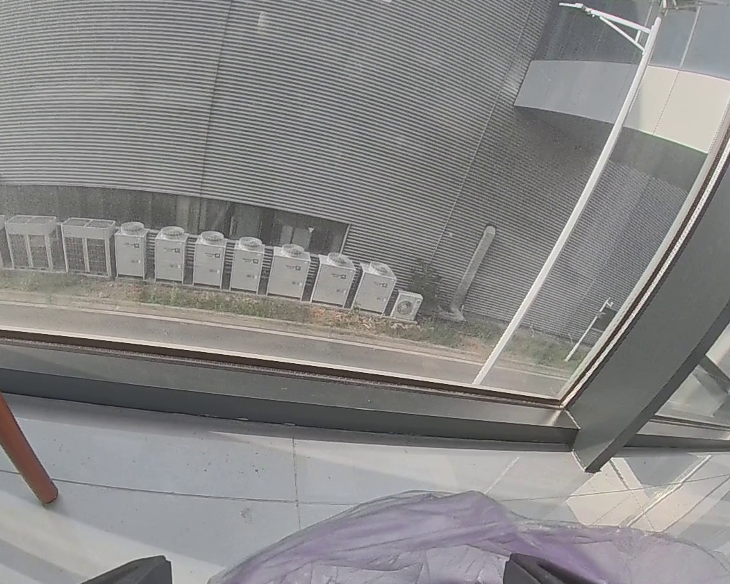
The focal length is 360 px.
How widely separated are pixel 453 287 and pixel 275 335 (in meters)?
0.287

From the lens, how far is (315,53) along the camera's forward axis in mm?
385

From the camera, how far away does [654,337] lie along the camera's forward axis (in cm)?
61.1

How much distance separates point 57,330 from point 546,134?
76.9 cm

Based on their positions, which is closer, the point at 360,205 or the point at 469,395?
the point at 360,205

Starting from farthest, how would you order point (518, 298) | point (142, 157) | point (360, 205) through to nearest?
point (518, 298) > point (360, 205) > point (142, 157)

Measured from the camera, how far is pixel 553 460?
0.662m

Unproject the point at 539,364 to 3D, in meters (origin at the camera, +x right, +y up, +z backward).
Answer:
(0.358, -0.133, -0.700)

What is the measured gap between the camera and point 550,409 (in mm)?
732

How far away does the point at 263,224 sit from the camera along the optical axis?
0.468 metres

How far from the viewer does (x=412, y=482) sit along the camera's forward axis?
50.4 cm

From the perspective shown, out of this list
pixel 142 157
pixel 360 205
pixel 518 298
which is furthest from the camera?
pixel 518 298

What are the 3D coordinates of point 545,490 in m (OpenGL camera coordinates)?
(0.348, -0.349, -0.574)

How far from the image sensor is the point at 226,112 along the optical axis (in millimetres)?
393

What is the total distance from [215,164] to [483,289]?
1.410ft

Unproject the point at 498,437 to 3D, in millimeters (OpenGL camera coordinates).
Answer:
(267, -271, -652)

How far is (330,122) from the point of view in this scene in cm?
42.6

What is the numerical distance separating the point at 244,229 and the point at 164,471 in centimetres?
33.5

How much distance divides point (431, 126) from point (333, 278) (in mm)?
240

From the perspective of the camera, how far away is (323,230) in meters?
0.490

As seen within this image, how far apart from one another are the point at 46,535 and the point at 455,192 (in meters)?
0.670

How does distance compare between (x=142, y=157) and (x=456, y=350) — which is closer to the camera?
(x=142, y=157)

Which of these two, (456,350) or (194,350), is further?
(456,350)
